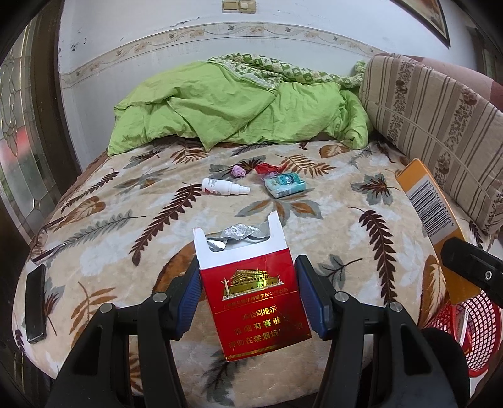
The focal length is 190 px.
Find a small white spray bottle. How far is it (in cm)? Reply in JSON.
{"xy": [225, 187], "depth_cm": 38.8}
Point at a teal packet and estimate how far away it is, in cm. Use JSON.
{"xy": [283, 186], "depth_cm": 38.8}
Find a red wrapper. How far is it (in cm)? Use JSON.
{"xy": [267, 169], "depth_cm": 41.0}
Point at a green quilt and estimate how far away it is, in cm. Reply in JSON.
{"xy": [236, 110], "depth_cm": 58.8}
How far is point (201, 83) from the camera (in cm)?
54.5
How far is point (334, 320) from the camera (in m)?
0.065
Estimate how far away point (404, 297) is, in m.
0.187
